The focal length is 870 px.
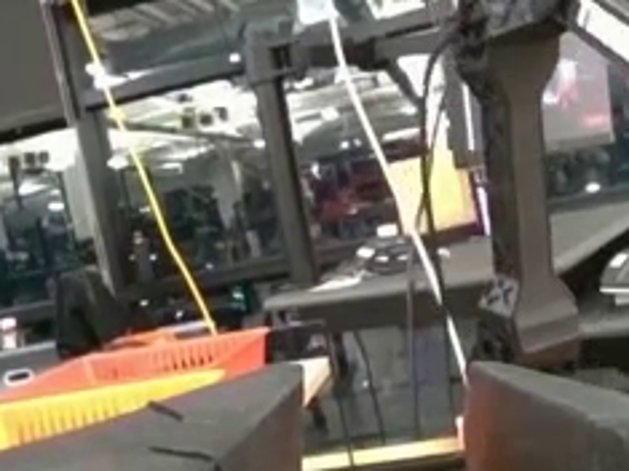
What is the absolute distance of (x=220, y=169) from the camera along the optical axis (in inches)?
105.31

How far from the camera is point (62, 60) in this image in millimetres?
2580

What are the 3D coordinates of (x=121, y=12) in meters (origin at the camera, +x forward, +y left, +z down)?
(2.672, 0.594, -0.688)

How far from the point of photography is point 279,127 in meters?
1.103

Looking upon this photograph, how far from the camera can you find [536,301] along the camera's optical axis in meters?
0.698

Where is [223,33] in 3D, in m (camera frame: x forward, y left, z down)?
(2.634, 0.276, -0.612)

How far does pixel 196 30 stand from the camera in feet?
8.675

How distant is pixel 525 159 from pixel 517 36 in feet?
0.320

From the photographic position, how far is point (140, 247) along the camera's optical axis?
255.2 cm

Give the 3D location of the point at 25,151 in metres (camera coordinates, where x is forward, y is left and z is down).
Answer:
(2.688, 0.900, -0.262)

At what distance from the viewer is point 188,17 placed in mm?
2644

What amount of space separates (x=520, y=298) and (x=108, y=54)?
2228 millimetres

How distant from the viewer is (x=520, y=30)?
63.7 cm

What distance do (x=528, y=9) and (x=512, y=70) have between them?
0.052 metres

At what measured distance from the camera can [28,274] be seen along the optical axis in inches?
107.14
